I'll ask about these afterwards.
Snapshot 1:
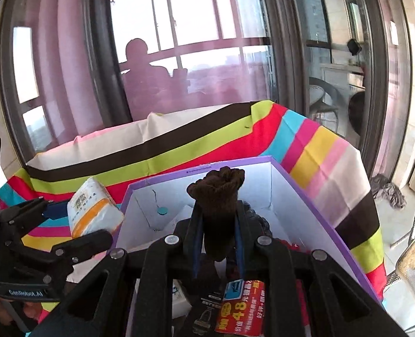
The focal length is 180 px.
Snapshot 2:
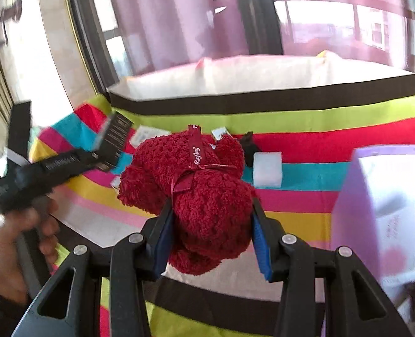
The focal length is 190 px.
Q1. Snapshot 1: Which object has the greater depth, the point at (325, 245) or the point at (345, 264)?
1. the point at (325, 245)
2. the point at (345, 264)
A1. 1

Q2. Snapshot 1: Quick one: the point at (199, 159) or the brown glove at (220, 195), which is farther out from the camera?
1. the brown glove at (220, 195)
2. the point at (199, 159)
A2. 2

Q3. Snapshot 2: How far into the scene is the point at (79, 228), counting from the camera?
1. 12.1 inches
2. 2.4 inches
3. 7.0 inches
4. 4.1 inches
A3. 1

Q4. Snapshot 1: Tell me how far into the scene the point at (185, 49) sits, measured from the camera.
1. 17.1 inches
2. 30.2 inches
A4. 1

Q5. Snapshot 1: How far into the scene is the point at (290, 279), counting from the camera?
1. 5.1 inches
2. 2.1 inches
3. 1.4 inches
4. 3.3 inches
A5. 2

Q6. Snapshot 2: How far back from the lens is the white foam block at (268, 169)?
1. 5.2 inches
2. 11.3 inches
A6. 2

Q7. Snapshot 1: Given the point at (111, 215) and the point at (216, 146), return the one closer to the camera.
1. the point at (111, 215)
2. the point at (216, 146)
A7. 1

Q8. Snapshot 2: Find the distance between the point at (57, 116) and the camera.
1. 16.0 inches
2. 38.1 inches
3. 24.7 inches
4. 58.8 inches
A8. 1

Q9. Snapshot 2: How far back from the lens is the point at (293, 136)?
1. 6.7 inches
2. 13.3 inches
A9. 2

